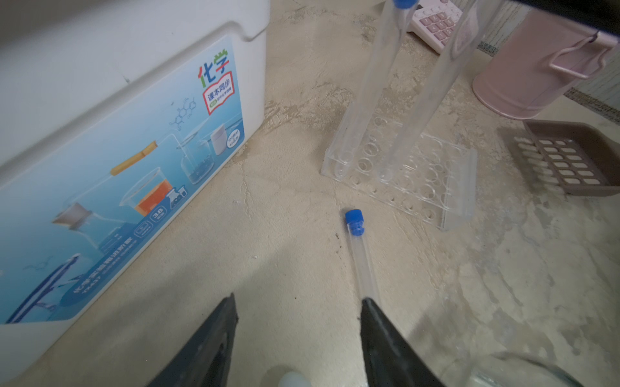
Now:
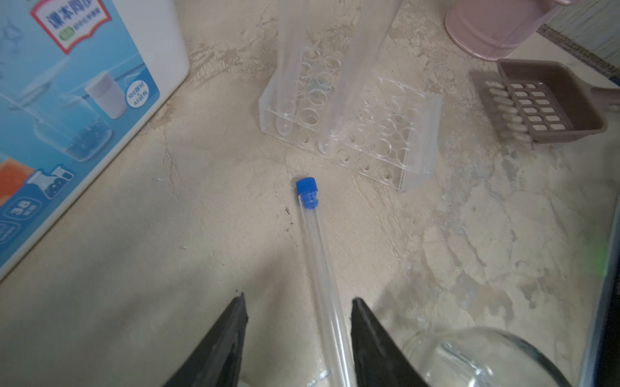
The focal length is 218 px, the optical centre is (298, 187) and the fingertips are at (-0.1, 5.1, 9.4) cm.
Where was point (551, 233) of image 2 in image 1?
[592, 283]
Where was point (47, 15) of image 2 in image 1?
[208, 94]
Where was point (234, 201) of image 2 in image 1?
[294, 223]
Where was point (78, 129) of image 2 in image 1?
[199, 162]
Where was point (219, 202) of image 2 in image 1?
[282, 223]
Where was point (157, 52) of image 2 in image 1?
[249, 110]
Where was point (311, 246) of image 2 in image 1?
[358, 267]
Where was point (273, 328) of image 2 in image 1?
[324, 335]
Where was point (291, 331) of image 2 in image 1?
[340, 340]
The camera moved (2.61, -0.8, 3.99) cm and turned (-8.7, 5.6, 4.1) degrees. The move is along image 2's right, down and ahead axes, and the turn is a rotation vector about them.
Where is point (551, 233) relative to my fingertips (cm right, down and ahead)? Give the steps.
Match in image 1: (592, 283)
Lens distortion: small
Corrected for the turn = (592, 283) rotated by (8.7, -5.6, -4.1) degrees = (532, 221)
Parallax in x = 532 - 551 = -19 px
Pixels from centre = 532 - 298 = 234 px
Depth = (focal length * move right - pixels from centre * move ahead) / parallax = (218 * 2.61 - 234 * 3.99) / (-19) = (568.98 - 933.66) / (-19) = -364.68 / (-19) = 19.2 cm
Right of the camera ~ 22.5 cm
Down from the camera ~ 3.9 cm
From the fingertips = (right, down, depth) - fingertips = (22.5, 3.9, 19.2) - (-0.1, 5.1, 9.4) = (22.6, -1.2, 9.8) cm
Between the fingers? no
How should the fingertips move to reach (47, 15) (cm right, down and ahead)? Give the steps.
Match in image 1: (208, 94)
Lens distortion: small
Corrected for the turn = (208, 94) rotated by (8.7, -5.6, -4.1) degrees = (164, 54)
Parallax in x = 164 - 47 = 117 px
Pixels from centre = 164 - 298 = -134 px
Depth = (focal length * move right - pixels from centre * move ahead) / parallax = (218 * 2.61 - (-134) * 3.99) / 117 = (568.98 - (-534.66)) / 117 = 1103.64 / 117 = 9.4 cm
Right of the camera ~ -10.9 cm
Down from the camera ~ -7.0 cm
From the fingertips = (right, down, depth) - fingertips = (-10.9, -7.0, 9.4) - (-0.1, 5.1, 9.4) = (-10.8, -12.1, 0.0) cm
Between the fingers? no
